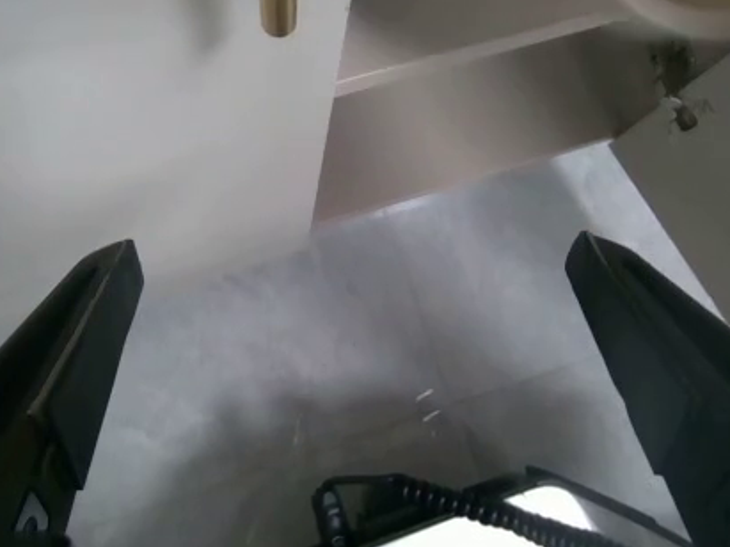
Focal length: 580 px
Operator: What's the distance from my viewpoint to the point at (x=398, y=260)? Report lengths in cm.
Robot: 73.9 cm
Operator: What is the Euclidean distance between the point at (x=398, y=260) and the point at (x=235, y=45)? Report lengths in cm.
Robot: 52.5 cm
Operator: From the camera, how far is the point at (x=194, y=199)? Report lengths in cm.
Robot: 37.8 cm
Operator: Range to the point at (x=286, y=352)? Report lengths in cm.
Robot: 69.6 cm
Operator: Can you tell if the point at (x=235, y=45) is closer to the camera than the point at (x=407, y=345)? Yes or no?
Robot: yes
